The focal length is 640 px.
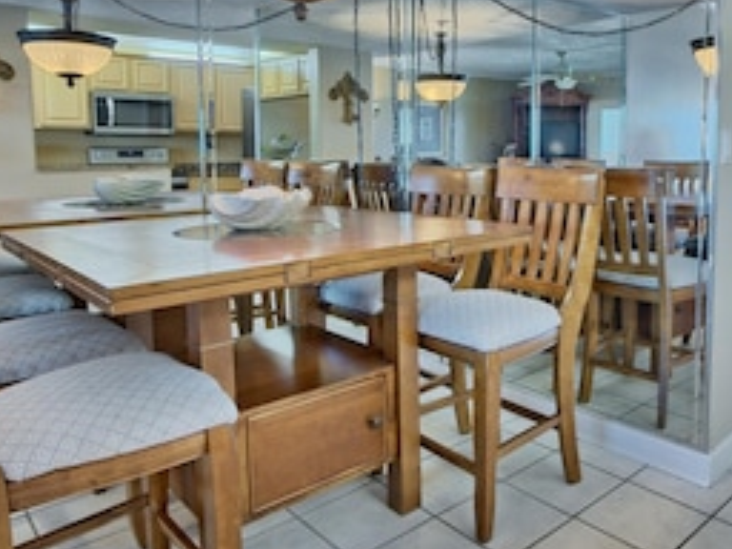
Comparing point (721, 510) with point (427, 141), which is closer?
point (721, 510)

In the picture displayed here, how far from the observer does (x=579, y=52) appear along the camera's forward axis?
11.3 ft

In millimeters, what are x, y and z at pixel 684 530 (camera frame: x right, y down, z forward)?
(966, 747, 1872)

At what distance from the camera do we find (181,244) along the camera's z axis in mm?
1689

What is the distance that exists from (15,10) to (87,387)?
202 centimetres

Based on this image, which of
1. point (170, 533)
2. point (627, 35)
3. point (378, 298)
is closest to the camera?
point (170, 533)

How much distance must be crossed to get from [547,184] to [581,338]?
856 mm

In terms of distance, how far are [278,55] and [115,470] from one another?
8.36 feet

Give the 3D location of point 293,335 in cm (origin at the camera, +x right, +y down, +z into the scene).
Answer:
(-20, 18, 218)

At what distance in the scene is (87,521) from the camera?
64.9 inches

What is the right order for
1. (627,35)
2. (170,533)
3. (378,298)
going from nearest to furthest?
1. (170,533)
2. (378,298)
3. (627,35)

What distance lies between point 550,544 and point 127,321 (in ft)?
4.60

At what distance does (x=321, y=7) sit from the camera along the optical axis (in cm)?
368

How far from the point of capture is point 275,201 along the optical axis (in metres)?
1.83

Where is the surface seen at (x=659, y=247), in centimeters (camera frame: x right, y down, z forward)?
(106, -11, 216)

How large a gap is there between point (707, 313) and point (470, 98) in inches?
82.9

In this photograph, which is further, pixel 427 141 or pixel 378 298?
pixel 427 141

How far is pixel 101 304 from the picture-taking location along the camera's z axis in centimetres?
119

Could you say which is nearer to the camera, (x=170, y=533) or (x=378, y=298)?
(x=170, y=533)

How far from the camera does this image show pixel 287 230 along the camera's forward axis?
1.87 m

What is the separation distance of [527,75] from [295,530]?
2600mm

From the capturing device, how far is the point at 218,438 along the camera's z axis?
4.63 feet

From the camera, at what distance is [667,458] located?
2189mm
